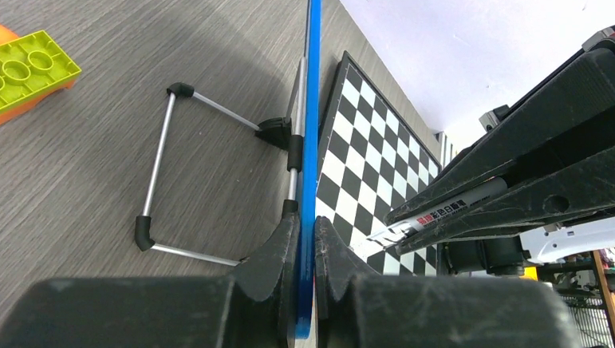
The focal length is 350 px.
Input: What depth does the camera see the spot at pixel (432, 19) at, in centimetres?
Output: 63 centimetres.
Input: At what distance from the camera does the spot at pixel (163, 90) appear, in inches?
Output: 12 inches.
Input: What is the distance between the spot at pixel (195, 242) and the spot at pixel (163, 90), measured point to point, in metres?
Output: 0.14 metres.
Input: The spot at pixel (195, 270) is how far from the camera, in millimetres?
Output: 285 millimetres.
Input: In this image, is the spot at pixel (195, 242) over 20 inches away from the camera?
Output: No.
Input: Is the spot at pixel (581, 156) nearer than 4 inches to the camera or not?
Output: No.
